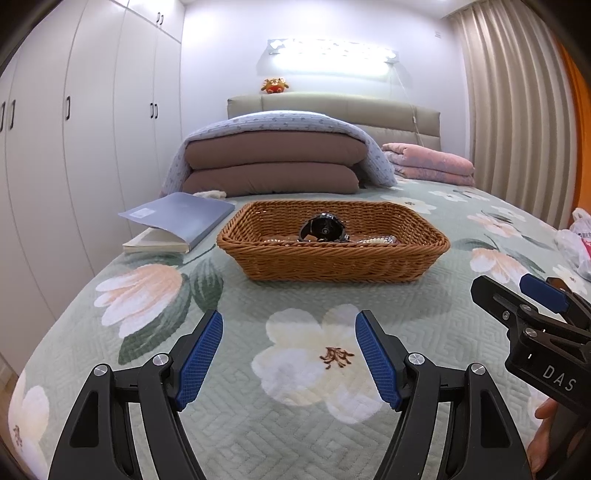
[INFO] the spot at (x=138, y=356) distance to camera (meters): 0.172
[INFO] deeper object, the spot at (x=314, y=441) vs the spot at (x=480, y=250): spot at (x=480, y=250)
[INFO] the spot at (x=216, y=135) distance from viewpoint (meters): 0.659
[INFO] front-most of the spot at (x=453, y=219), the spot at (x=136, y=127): spot at (x=453, y=219)
